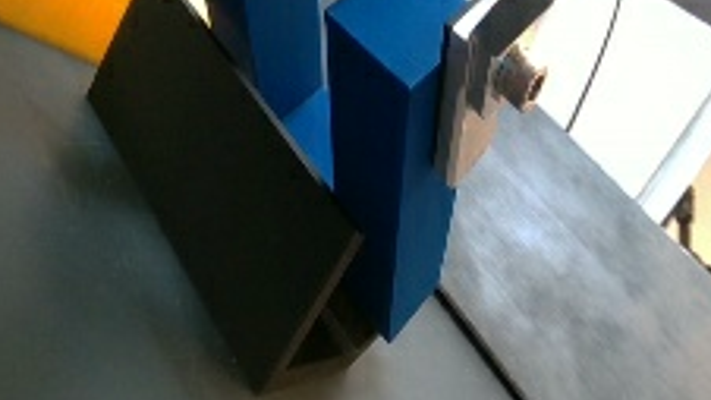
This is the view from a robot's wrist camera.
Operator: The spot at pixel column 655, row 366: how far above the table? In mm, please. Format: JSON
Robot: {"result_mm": 73}
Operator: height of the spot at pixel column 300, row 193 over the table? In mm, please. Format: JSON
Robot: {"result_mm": 43}
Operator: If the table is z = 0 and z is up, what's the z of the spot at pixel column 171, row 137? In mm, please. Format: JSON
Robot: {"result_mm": 20}
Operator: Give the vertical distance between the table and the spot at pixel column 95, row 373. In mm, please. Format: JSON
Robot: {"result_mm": 0}
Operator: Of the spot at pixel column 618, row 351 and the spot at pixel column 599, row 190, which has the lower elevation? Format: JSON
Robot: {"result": "spot at pixel column 618, row 351"}
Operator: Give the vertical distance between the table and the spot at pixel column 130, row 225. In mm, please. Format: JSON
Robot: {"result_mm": 0}
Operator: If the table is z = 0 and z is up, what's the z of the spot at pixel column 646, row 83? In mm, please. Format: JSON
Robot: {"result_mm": 232}
